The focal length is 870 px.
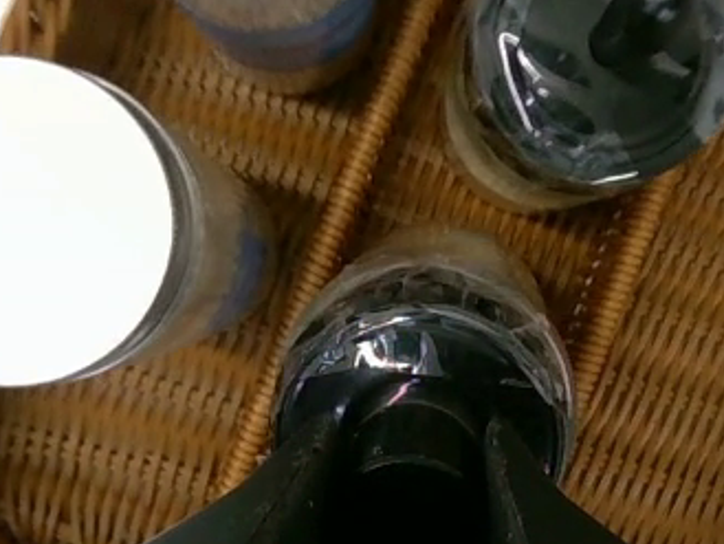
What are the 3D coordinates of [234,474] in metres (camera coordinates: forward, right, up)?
(0.248, -0.036, -0.058)

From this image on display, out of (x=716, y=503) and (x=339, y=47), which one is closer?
(x=339, y=47)

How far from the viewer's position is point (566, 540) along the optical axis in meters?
0.09

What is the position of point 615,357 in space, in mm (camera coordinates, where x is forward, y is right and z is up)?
(298, 90, -30)

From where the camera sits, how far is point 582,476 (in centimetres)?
30.0

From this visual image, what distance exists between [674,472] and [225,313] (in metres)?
0.17

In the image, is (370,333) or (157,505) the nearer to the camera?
(370,333)

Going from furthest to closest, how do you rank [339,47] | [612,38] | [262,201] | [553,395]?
[262,201] → [339,47] → [612,38] → [553,395]

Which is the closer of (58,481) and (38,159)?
(38,159)

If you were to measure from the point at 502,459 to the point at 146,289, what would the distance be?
7.1 cm

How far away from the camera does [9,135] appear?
0.15 metres

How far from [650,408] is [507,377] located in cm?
17.7

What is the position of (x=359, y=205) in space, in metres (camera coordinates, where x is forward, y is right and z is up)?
(0.258, 0.000, 0.019)

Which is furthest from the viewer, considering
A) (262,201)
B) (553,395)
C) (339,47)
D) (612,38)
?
(262,201)

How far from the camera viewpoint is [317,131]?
0.30 m

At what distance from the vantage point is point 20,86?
0.15 meters

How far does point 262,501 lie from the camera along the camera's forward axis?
10.3 centimetres

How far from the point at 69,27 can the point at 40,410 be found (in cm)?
12.9

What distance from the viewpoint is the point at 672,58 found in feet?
0.62

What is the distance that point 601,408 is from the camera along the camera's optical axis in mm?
300

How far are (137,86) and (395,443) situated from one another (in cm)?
21.2

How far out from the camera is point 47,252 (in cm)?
15.3

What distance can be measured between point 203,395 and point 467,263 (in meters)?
0.16
